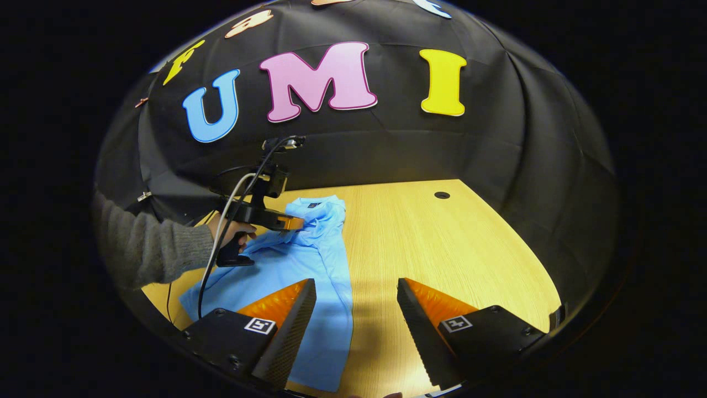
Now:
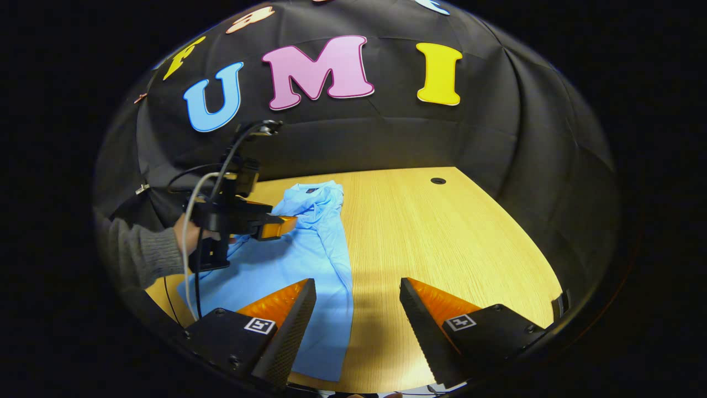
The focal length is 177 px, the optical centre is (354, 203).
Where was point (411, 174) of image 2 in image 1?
[414, 188]
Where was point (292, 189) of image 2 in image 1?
[294, 203]
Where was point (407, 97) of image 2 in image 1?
[411, 107]
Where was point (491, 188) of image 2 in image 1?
[495, 202]
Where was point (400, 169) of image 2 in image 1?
[403, 183]
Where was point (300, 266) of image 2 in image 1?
hidden
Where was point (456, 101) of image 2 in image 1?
[461, 112]
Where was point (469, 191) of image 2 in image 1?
[473, 205]
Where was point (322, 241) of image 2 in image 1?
[323, 260]
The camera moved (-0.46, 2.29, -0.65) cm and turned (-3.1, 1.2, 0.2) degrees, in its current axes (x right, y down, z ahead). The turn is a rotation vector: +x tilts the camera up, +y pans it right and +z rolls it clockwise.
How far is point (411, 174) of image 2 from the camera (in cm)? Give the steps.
In image 1: (414, 188)
Lens distortion: small
Without the rotation = (414, 188) rotated by (3.1, -1.2, -0.2) degrees = (410, 178)
Disparity in y = 178 − 174 = 4 px, too small to triangulate
Estimated depth ≈ 60.9 cm
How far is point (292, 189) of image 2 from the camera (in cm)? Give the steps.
In image 1: (294, 203)
Lens distortion: small
Without the rotation = (294, 203) rotated by (3.1, -1.2, -0.2) degrees = (290, 194)
Disparity in y = 194 − 189 = 5 px, too small to triangulate
Estimated depth ≈ 57.7 cm
